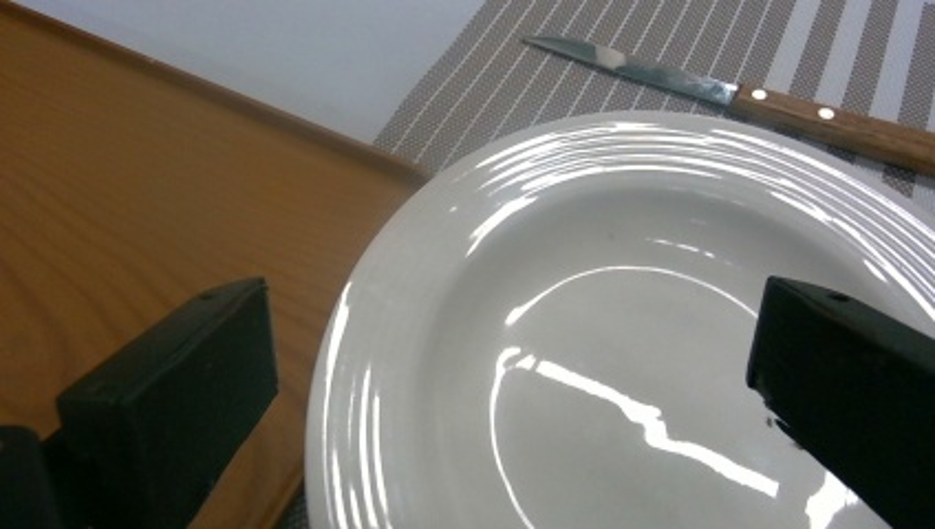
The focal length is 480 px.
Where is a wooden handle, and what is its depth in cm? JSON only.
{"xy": [874, 137], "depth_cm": 19.9}
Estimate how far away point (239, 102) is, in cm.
23.5
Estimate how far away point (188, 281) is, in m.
0.198
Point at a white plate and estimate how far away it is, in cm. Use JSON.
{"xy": [534, 402], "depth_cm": 16.2}
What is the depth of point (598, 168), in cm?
17.5
